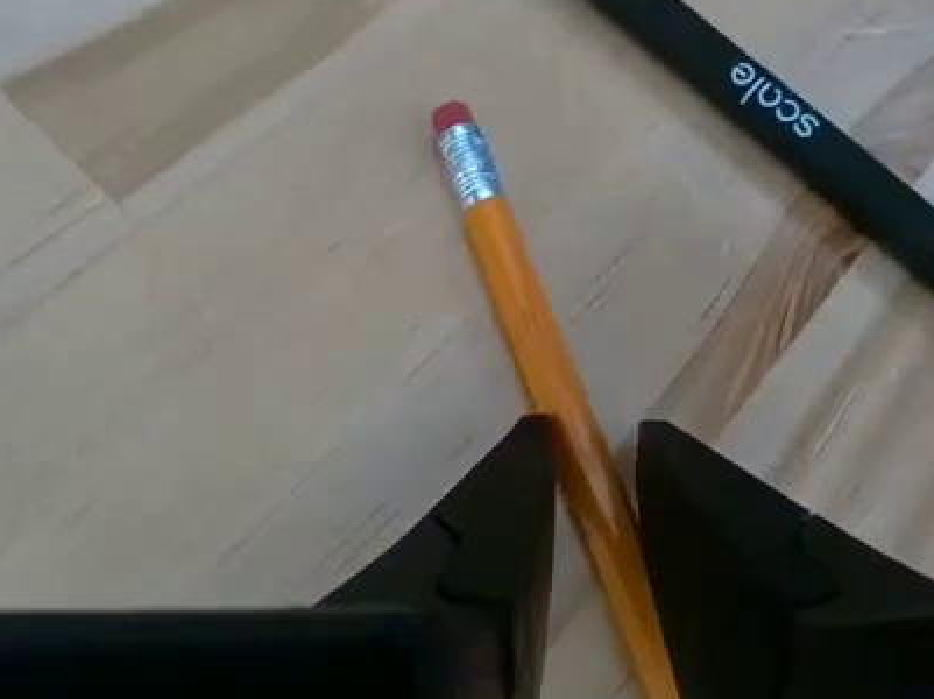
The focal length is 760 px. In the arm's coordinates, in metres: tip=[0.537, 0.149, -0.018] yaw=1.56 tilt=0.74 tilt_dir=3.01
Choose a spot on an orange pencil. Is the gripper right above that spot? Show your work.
Orange pencil: at (511, 287)
Going straight down, the gripper lands at: (601, 452)
Gap right in the picture: about -0.015 m
Gap up in the picture: about 0.017 m
Picture right, in the arm's axes = (cos(yaw), sin(yaw)) = (cos(1.56), sin(1.56)) = (0.011, 1.000)
Picture up, in the arm's axes = (-sin(yaw), cos(yaw)) = (-1.000, 0.011)
Move = gap right * picture right + gap up * picture up = -0.015 * (0.011, 1.000) + 0.017 * (-1.000, 0.011) = (-0.017, -0.015) m
Goal = tip + move = (0.537, 0.149) + (-0.017, -0.015) = (0.520, 0.134) m
Length of the move = sqrt((-0.017)^2 + (-0.015)^2) = 0.023 m
Lined up (within 0.02 m)? 0.023 >= 0.02, so no
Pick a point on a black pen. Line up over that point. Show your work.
Black pen: at (795, 124)
Going straight down, the gripper lands at: (601, 452)
Gap right in the picture: about 0.024 m
Gap up in the picture: about 0.042 m
Picture right, in the arm's axes = (cos(yaw), sin(yaw)) = (cos(1.56), sin(1.56)) = (0.011, 1.000)
Picture up, in the arm's axes = (-sin(yaw), cos(yaw)) = (-1.000, 0.011)
Move = gap right * picture right + gap up * picture up = 0.024 * (0.011, 1.000) + 0.042 * (-1.000, 0.011) = (-0.042, 0.024) m
Goal = tip + move = (0.537, 0.149) + (-0.042, 0.024) = (0.495, 0.173) m
Length of the move = sqrt((-0.042)^2 + 0.024^2) = 0.048 m
Lined up to begin with (within 0.02 m)? 0.048 >= 0.02, so no
